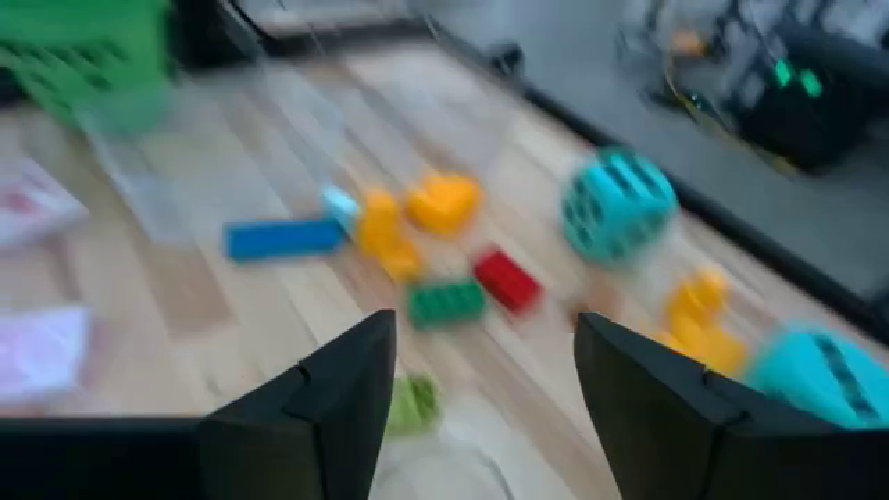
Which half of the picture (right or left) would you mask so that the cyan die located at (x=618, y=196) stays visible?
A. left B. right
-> A
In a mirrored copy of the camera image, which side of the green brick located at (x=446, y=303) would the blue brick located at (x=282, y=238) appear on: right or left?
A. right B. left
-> A
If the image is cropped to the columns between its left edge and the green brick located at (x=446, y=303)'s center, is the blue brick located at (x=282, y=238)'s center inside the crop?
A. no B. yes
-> B
